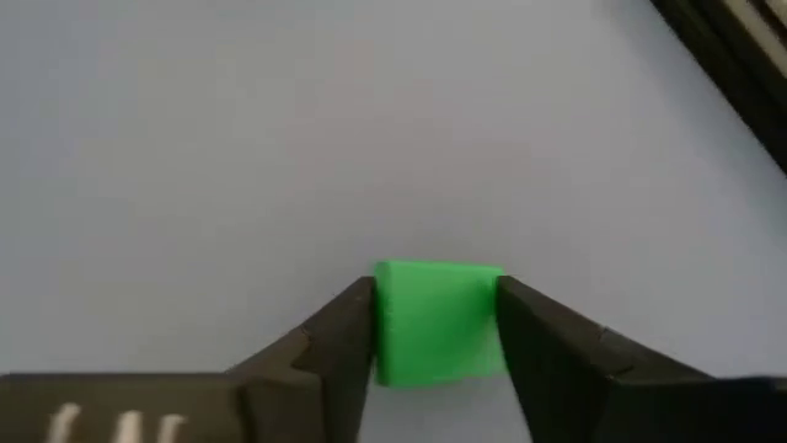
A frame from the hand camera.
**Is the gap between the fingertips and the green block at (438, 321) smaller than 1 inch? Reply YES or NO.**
YES

